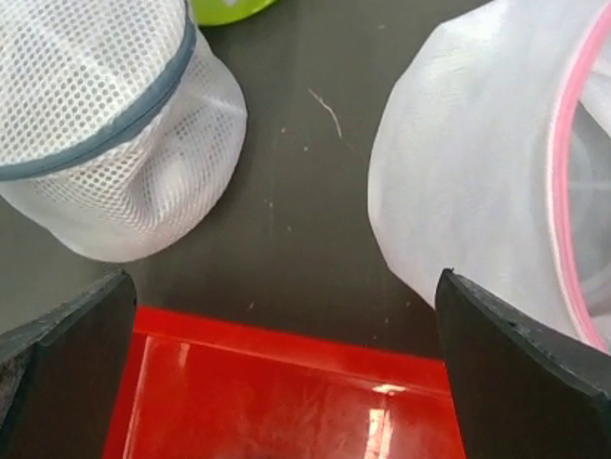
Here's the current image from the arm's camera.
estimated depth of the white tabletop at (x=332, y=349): Not in this picture.
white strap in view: No.
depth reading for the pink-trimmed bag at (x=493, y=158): 24.6 cm.
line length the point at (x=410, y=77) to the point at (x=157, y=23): 13.4 cm.
